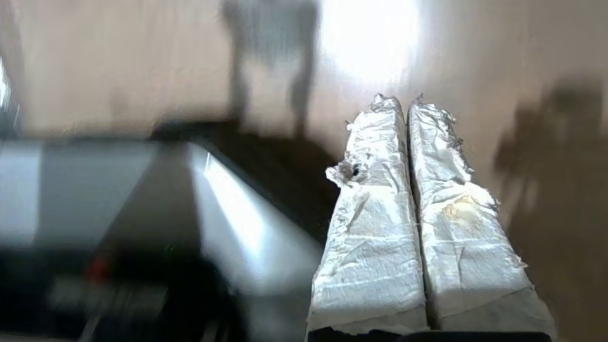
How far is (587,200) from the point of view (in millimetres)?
549

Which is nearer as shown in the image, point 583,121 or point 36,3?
point 583,121

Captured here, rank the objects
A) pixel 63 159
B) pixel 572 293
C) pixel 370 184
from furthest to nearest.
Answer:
pixel 572 293, pixel 63 159, pixel 370 184

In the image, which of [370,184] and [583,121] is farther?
[583,121]

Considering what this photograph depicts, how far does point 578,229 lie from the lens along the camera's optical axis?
56.3cm

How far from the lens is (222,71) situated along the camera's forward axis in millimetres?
663

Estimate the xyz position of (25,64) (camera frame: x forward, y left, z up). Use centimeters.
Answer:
(76.7, 43.5, 16.9)

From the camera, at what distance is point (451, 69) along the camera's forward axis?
561mm

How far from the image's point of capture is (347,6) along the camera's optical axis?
584 mm

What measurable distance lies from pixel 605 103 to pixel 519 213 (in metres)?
0.177

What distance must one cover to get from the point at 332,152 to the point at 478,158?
0.201m

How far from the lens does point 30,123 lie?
2.603ft

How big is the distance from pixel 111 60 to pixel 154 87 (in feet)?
0.260

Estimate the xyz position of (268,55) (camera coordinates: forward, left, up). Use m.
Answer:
(0.635, 0.048, 0.161)

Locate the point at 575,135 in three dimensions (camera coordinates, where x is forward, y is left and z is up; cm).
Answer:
(53.2, -34.2, 4.3)

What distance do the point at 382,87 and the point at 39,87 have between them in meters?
0.547

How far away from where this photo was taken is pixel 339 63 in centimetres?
60.7

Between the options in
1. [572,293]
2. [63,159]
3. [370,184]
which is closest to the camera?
[370,184]

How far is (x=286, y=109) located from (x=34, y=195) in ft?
1.013

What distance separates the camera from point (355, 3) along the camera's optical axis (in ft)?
1.904

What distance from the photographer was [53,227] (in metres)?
0.493

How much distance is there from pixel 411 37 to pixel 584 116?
240 millimetres

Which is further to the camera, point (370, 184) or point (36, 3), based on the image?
point (36, 3)
